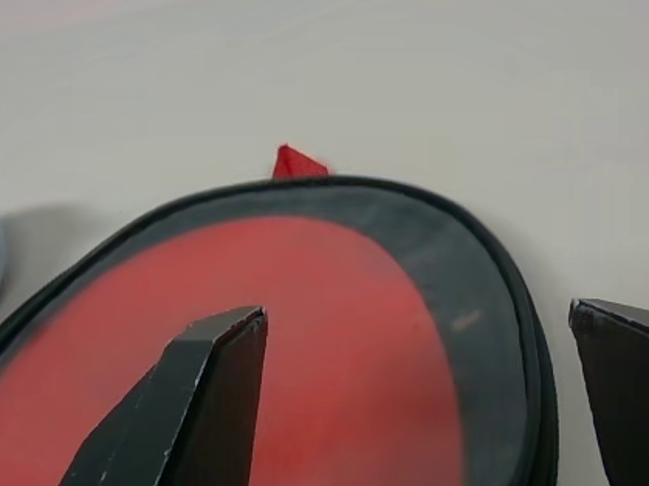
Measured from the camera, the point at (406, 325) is 6.7 in away.
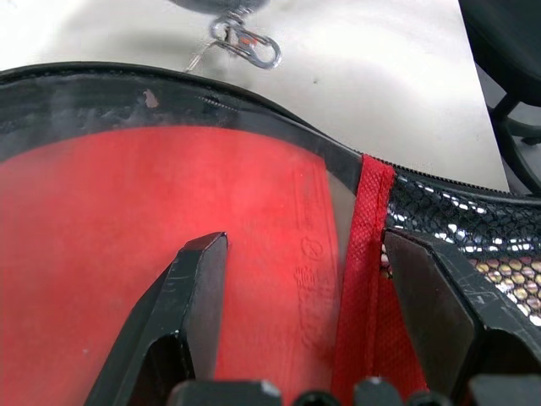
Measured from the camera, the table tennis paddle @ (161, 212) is 4.5 in away.
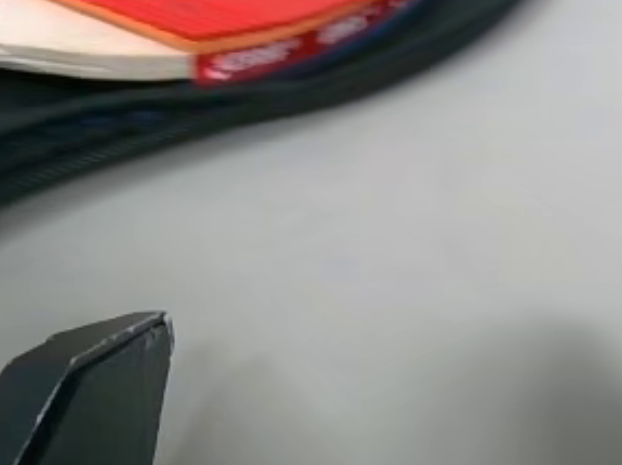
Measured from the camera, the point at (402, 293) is 5.4 in away.
